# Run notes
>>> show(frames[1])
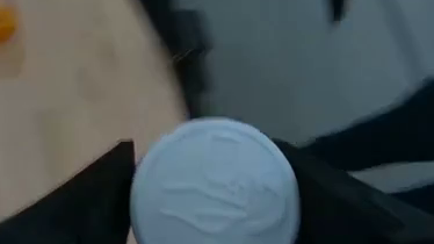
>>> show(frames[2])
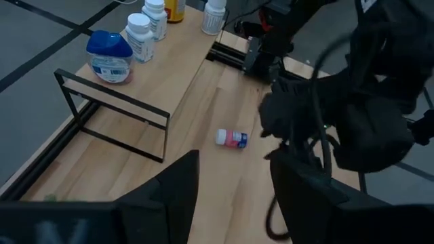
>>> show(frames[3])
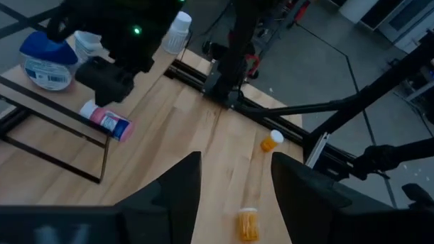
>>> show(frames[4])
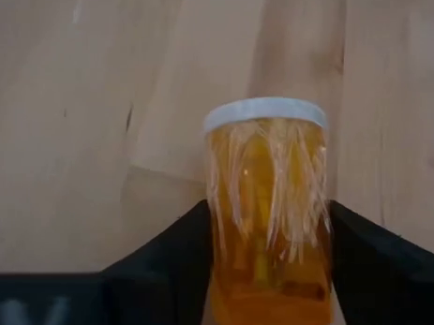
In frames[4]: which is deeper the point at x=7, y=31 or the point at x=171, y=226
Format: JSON {"value": "point at x=7, y=31"}
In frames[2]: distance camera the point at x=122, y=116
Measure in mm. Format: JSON {"value_mm": 544}
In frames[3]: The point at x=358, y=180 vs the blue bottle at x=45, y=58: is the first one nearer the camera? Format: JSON {"value": false}
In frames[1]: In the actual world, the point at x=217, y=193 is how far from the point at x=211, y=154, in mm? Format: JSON {"value_mm": 9}
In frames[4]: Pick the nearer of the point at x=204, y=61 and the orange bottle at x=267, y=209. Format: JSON {"value": "orange bottle at x=267, y=209"}
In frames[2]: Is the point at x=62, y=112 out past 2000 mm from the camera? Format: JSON {"value": false}
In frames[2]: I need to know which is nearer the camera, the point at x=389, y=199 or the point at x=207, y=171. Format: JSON {"value": "point at x=207, y=171"}
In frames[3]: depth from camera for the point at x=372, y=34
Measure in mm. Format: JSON {"value_mm": 6067}
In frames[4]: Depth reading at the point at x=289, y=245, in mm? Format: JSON {"value_mm": 85}
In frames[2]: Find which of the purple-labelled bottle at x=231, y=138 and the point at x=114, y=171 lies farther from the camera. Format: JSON {"value": "purple-labelled bottle at x=231, y=138"}
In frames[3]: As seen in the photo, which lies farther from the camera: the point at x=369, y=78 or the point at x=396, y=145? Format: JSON {"value": "point at x=369, y=78"}
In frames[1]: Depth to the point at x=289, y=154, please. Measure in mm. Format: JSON {"value_mm": 96}
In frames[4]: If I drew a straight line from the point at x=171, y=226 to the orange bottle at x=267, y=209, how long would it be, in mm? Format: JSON {"value_mm": 27}
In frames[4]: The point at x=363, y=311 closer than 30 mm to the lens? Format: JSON {"value": false}
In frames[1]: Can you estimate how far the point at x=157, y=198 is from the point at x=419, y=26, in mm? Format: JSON {"value_mm": 2540}
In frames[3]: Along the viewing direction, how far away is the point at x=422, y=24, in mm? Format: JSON {"value_mm": 5235}
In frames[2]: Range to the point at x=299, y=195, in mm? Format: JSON {"value_mm": 78}
